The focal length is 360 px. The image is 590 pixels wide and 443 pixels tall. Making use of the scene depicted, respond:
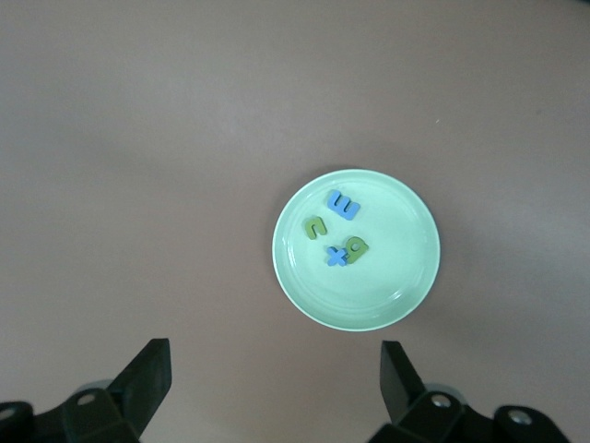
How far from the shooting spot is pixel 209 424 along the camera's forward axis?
527 mm

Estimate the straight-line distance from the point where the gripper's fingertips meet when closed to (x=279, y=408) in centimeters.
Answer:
39.6

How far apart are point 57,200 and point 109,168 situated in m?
0.097

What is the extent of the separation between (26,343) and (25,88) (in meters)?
0.382

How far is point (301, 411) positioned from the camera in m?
0.503

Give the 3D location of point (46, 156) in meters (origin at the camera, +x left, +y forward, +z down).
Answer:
(0.355, 0.500, -0.097)

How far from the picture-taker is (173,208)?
1.590 ft

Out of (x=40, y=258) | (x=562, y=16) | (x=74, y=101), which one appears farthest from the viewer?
(x=40, y=258)

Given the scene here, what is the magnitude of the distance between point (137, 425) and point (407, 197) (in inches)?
14.38

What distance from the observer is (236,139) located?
18.07 inches

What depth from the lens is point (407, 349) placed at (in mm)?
468

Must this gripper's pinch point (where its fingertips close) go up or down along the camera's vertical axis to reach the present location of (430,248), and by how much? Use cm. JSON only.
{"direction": "up", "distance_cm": 3.5}

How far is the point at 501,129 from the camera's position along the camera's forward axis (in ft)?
1.357

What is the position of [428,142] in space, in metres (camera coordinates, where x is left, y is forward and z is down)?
(-0.156, 0.427, -0.099)

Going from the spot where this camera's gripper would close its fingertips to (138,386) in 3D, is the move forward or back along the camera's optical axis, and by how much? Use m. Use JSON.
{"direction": "back", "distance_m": 0.044}

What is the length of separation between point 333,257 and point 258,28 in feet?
0.973

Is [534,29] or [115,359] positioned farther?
[115,359]

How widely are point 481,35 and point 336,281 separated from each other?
1.101 feet

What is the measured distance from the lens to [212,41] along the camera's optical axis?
0.445 meters

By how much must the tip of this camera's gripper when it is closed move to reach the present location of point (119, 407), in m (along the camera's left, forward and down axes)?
(0.045, -0.054, -0.006)

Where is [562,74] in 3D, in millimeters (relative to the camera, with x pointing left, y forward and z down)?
(-296, 397, -169)

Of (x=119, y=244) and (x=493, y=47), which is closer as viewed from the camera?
(x=493, y=47)

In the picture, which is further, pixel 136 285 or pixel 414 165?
pixel 136 285

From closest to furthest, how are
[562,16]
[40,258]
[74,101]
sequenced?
[562,16], [74,101], [40,258]

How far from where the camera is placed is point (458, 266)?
0.443m

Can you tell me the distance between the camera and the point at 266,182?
461 millimetres

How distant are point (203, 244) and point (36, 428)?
39.3 centimetres
